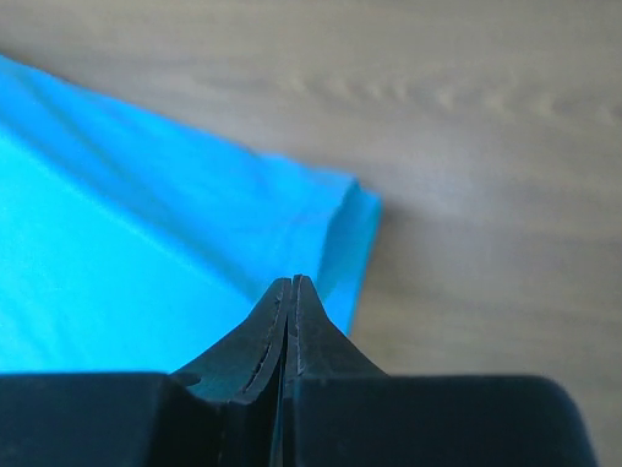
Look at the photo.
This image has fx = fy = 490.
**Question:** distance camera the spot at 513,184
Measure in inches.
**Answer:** Its depth is about 8.8 in.

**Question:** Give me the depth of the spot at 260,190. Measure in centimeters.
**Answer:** Approximately 23.9 cm.

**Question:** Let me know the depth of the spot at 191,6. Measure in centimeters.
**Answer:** The depth is 24.6 cm.

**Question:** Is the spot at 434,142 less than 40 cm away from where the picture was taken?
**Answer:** yes

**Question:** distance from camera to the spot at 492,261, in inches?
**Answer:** 8.9 in.

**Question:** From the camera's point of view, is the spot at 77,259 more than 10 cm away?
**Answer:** yes

